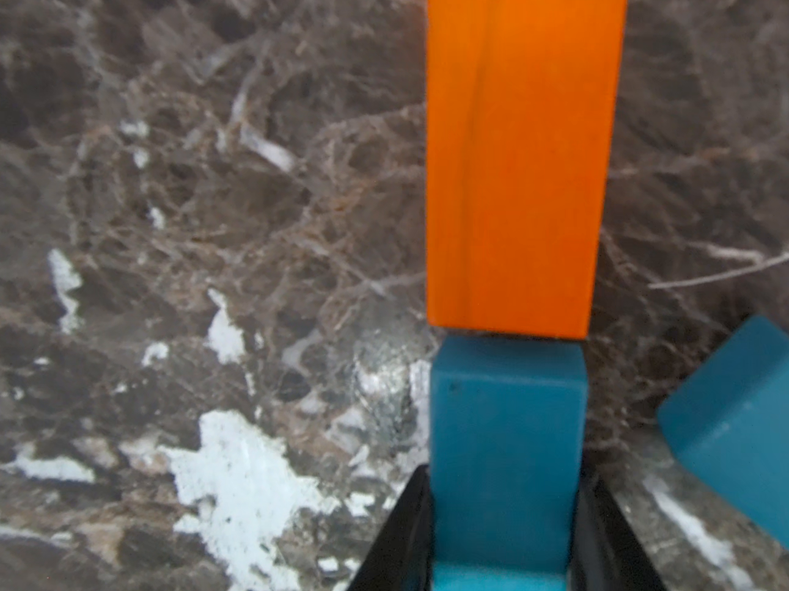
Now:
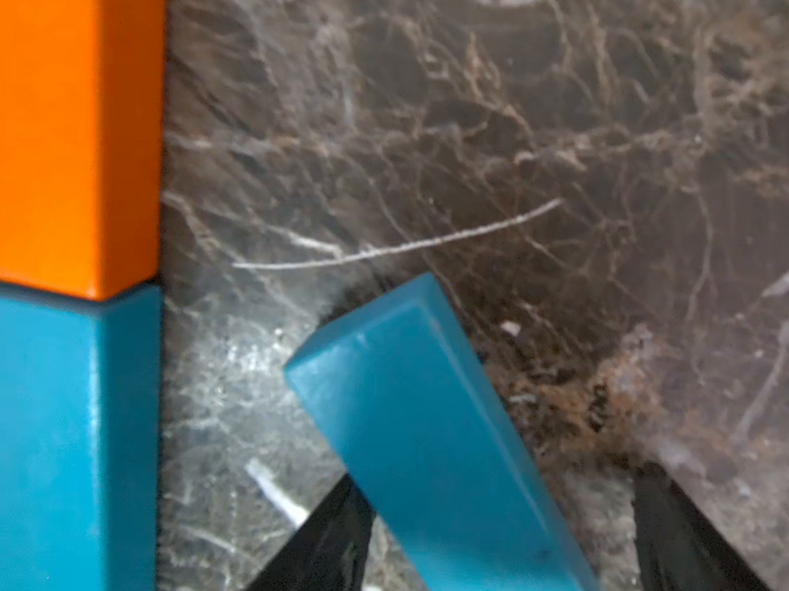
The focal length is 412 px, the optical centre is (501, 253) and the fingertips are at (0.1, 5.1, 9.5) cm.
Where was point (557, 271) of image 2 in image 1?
out of view
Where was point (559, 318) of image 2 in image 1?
out of view
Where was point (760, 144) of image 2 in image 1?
out of view
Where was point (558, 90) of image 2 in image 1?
out of view
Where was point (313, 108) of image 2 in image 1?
[747, 113]
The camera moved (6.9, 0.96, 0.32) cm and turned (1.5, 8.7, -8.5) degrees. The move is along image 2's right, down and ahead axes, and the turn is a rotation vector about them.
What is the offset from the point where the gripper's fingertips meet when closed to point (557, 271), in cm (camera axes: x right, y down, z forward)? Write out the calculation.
In image 1: out of view, so can't triangulate
Depth ≈ 8.5 cm
Right of the camera = (x − centre x) × depth / focal length = (557 − 501) × 8.5 / 412 = 1.2 cm
Down from the camera = (y − centre y) × depth / focal length = (271 − 253) × 8.5 / 412 = 0.4 cm
From the fingertips = (right, down, depth) − fingertips = (1.2, 0.4, 8.5) − (0.1, 5.1, 9.5) = (1.1, -4.7, -1.0) cm
Between the fingers? no
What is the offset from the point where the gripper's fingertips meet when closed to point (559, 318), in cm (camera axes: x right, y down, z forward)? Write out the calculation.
In image 1: out of view, so can't triangulate
Depth ≈ 8.8 cm
Right of the camera = (x − centre x) × depth / focal length = (559 − 501) × 8.8 / 412 = 1.2 cm
Down from the camera = (y − centre y) × depth / focal length = (318 − 253) × 8.8 / 412 = 1.4 cm
From the fingertips = (right, down, depth) − fingertips = (1.2, 1.4, 8.8) − (0.1, 5.1, 9.5) = (1.1, -3.7, -0.7) cm
Between the fingers? no
